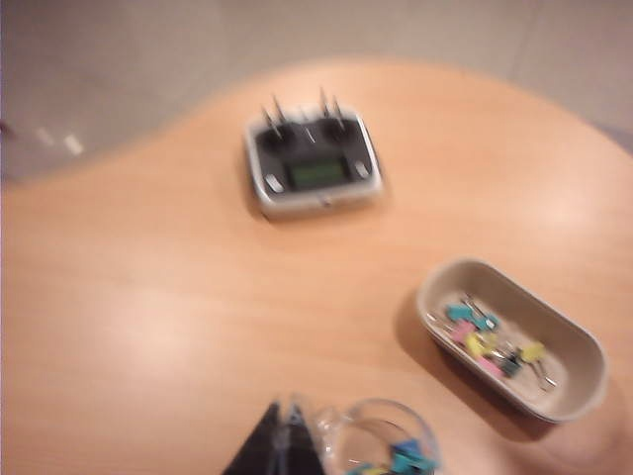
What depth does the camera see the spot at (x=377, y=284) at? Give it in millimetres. approximately 546 mm
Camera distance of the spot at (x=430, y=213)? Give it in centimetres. approximately 61.2 cm
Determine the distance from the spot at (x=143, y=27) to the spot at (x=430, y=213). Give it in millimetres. approximately 2153 mm
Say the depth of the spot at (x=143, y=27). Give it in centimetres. approximately 221.3 cm
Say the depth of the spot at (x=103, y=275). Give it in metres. approximately 0.552 m
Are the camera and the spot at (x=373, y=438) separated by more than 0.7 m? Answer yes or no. no
